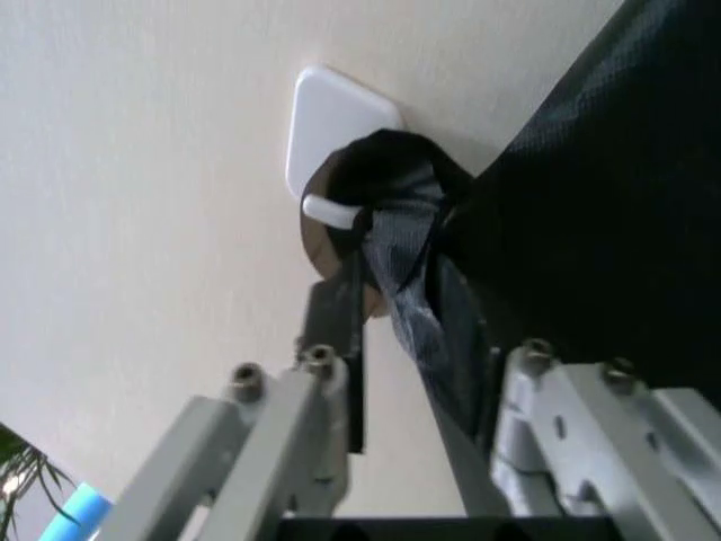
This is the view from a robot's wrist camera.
### Camera-to-point at 161,315 range?
~10.3 in.

### depth of the point at 141,143
~8.0 in.

### How far from the camera would you say the point at 85,356 is?
~13.1 in.

### what's the real distance the point at 183,200 to the point at 561,106
~7.5 in.

### Assess if the point at 359,213 is at a larger distance from the camera than the point at 287,254. True or false?
False.

### Is the point at 183,200 nearer the camera than the point at 561,106, or is it the reverse?
The point at 561,106.

